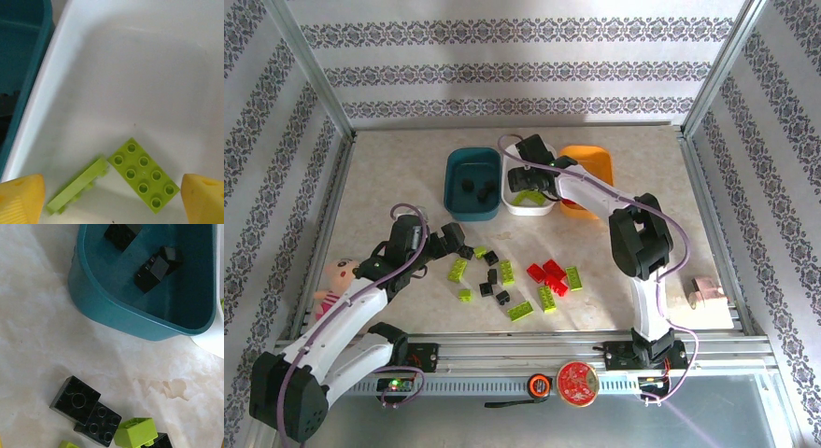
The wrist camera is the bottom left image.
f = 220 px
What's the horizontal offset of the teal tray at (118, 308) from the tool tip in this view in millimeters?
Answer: Right: 6 millimeters
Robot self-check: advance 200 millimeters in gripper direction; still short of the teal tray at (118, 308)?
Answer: Nope
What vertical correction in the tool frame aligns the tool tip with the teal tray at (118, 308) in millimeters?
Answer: Up: 30 millimeters
